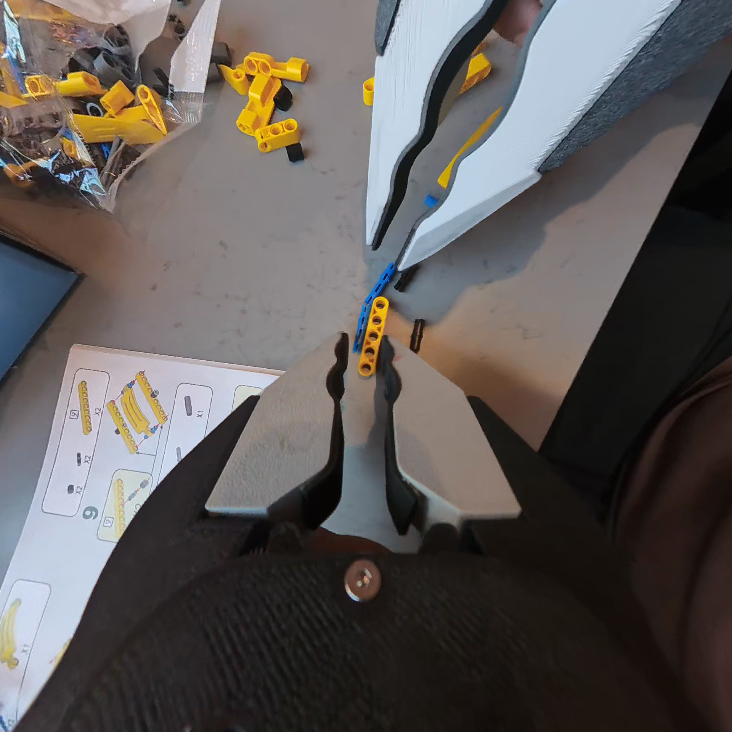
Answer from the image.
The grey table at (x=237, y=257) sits 163 mm from the camera.
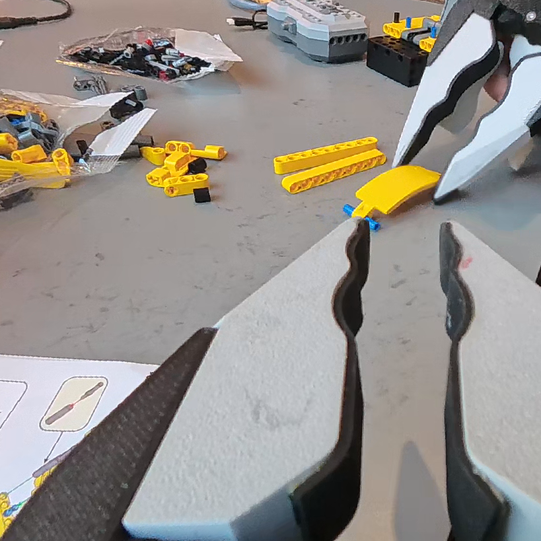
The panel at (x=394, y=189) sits 284 mm from the camera.
